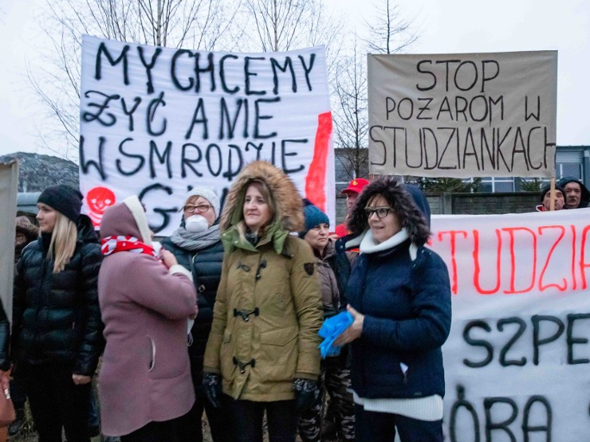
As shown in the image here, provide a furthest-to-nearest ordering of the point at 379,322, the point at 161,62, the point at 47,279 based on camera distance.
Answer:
the point at 161,62 → the point at 47,279 → the point at 379,322

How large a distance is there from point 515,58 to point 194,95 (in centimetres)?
253

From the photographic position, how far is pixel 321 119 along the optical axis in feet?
14.2

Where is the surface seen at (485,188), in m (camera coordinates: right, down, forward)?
(7.16, -1.23, 21.14)

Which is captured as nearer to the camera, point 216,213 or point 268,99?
point 216,213

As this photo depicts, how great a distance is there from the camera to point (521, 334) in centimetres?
346

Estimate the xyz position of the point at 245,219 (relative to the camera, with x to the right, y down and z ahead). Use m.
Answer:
(-0.23, -0.01, 2.68)

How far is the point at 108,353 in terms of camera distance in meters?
2.47

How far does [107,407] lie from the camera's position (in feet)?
8.10

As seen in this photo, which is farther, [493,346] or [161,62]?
[161,62]

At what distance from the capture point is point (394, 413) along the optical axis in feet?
7.96

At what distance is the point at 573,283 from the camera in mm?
3498

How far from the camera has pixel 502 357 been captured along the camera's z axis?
344 centimetres

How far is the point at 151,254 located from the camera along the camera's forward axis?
2551 mm

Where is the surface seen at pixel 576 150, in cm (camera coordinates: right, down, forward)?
(1172, -295, 2340)

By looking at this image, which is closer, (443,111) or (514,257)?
(514,257)

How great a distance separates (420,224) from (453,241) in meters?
1.27

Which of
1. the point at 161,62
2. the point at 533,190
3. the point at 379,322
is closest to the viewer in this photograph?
the point at 379,322

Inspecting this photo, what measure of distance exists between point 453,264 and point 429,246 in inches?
7.2

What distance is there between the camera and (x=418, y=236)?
239cm

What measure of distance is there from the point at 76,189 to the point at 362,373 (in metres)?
1.90

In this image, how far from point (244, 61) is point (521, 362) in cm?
291

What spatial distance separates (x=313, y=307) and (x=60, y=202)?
1533 millimetres
